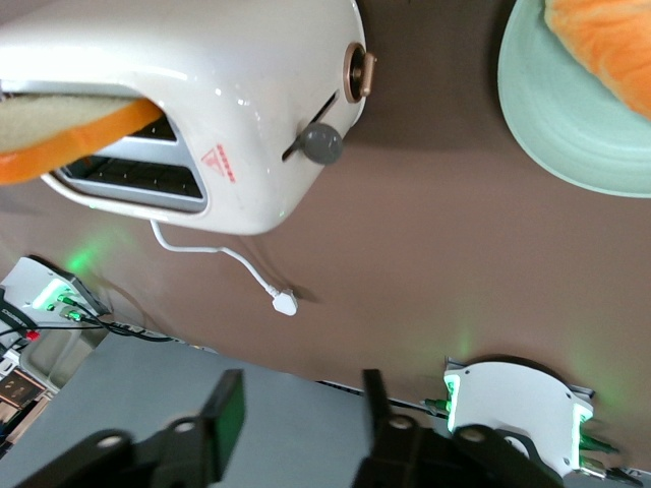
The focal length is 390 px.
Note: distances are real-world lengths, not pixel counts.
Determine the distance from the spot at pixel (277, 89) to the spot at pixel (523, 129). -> approximately 7.2 in
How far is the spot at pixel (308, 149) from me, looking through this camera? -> approximately 8.4 in
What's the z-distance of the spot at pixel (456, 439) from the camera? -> approximately 4.4 in
